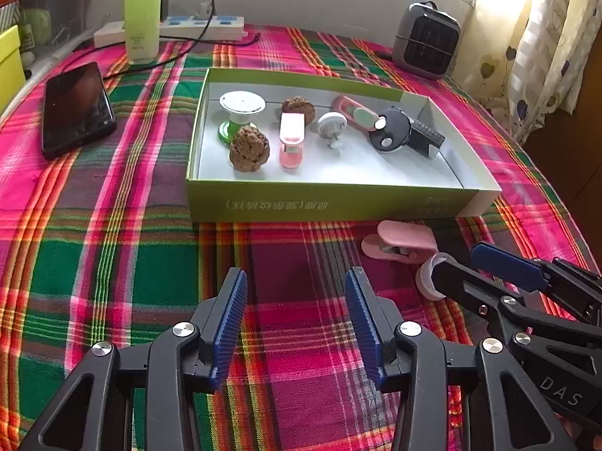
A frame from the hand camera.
Prompt: If the robot was trying to centre the phone, did its aim overshoot to the left?
Response: No

Prompt: If I'm facing the camera, should I look to my left or right of the phone to find the walnut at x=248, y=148?
Response: Left

